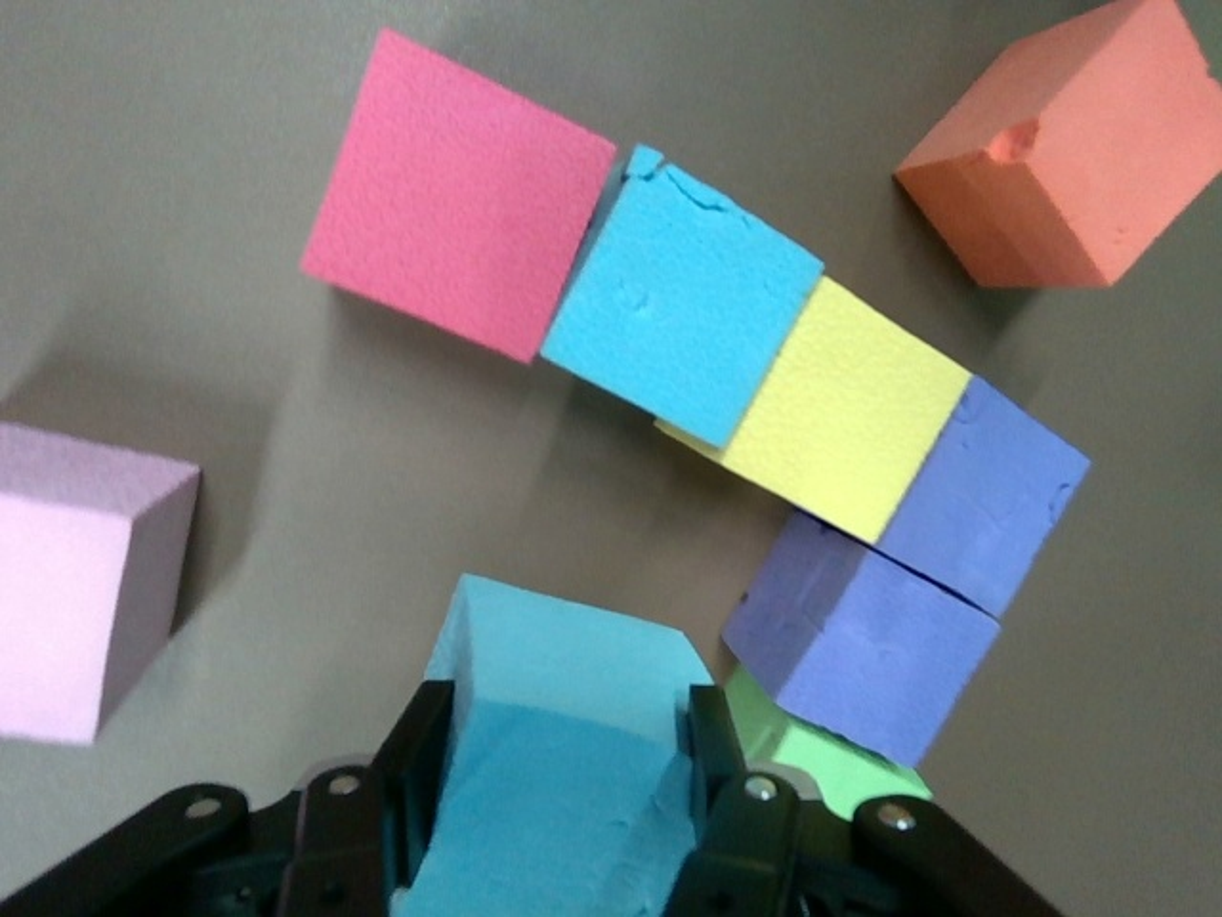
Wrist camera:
Q: Which way would you flick the purple block at <96, 516>, left or right from the camera's view, to shrink its gap to the orange block at <1083, 142>?
A: Right.
Q: Compared with the yellow block at <850, 409>, does the orange block at <1083, 142> have more room between it and the photo's bottom edge?
A: Yes.
Q: If the yellow block at <850, 409> were pushed sideways until it fit snugly against the purple block at <96, 516>, which way would it travel in the photo, left or right?
A: Left.
Q: If a robot misplaced the yellow block at <850, 409> onto the orange block at <1083, 142>'s location, which direction in the image fixes it, left or right?
A: Left.
Q: If this picture were rotated 90 degrees counterclockwise, which of the orange block at <1083, 142> or the yellow block at <850, 409> would be further left?
A: The orange block.
